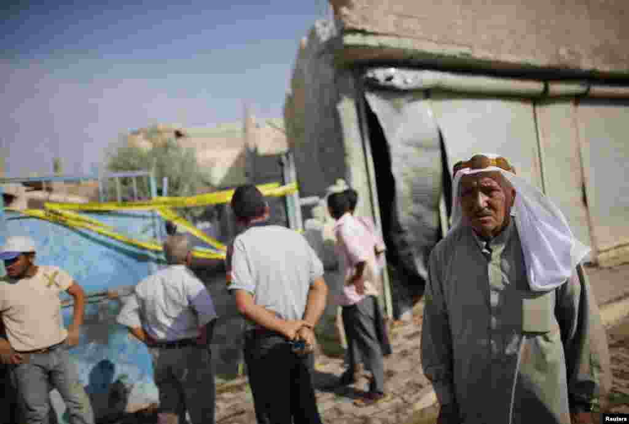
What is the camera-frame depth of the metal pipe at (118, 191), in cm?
353.8
